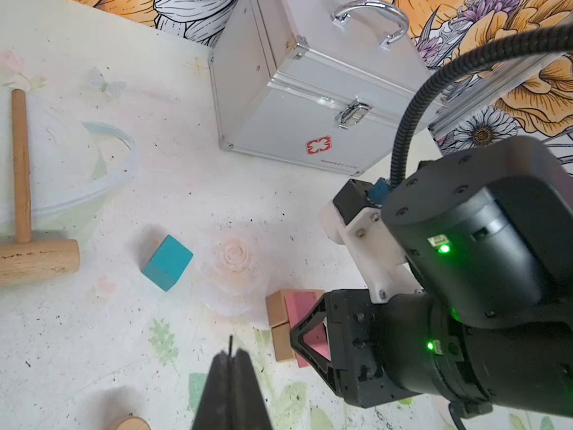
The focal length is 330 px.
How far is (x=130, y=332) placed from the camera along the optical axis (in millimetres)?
268

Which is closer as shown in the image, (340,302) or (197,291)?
(340,302)

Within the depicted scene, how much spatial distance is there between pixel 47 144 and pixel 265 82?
0.735ft

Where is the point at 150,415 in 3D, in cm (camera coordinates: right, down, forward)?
(-10.7, 14.4, 25.6)

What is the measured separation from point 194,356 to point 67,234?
0.487 ft

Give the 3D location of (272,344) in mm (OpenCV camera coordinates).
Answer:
(-18, 119, 346)

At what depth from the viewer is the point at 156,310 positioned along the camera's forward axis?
0.946 feet

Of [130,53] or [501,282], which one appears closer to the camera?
[501,282]

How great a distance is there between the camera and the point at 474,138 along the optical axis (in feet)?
2.762

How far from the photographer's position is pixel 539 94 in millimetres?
746

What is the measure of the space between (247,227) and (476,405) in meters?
0.245

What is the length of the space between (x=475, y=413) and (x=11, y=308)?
12.12 inches

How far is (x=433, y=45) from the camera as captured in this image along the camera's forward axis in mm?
655

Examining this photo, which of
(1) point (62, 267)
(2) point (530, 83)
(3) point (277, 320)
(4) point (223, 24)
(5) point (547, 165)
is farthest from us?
(2) point (530, 83)

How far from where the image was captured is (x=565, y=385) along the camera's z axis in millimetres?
169

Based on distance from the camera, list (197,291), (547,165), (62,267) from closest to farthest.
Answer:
(547,165), (62,267), (197,291)

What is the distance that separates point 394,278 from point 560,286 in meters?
0.112

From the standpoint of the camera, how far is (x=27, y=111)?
28.3cm

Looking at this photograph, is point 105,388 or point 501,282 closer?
point 501,282

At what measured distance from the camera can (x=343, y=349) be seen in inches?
9.33

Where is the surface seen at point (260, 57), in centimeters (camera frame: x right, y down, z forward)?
(-3.0, -16.2, 35.1)

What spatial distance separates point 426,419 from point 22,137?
0.505 meters

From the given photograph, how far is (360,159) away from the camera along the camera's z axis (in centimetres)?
51.2
